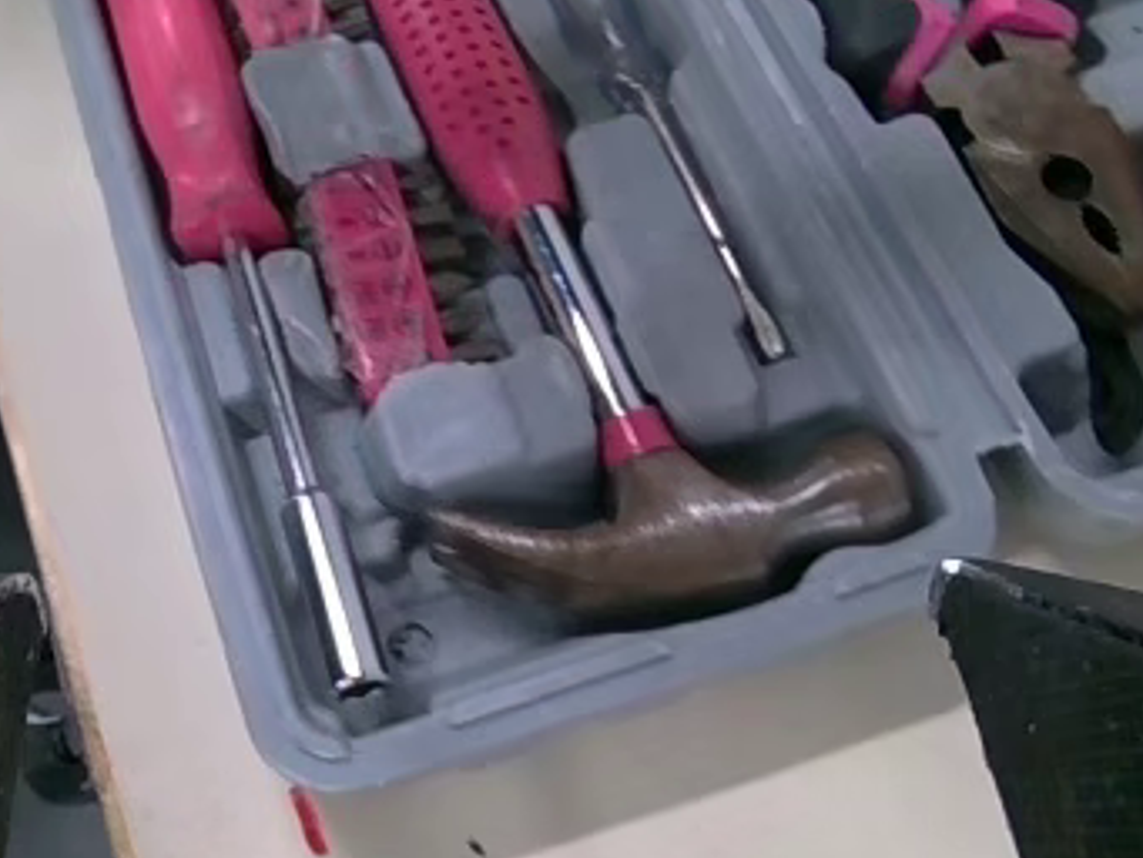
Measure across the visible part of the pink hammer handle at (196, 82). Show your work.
Actual size ≈ 2.0 cm
Opposite edges: (135, 101), (235, 71)
Size in pixels = √((235 - 135)² + (101 - 71)²) = 104 px
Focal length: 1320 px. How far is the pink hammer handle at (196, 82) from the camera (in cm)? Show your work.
Depth = focal length · actual size / size in pixels = 1320 · 2.0 / 104 = 25.4 cm
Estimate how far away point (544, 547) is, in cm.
20.4
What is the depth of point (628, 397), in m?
0.22
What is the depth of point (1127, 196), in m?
0.22
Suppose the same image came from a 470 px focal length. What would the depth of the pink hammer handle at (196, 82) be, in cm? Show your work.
Depth = focal length · actual size / size in pixels = 470 · 2.0 / 104 = 9.0 cm
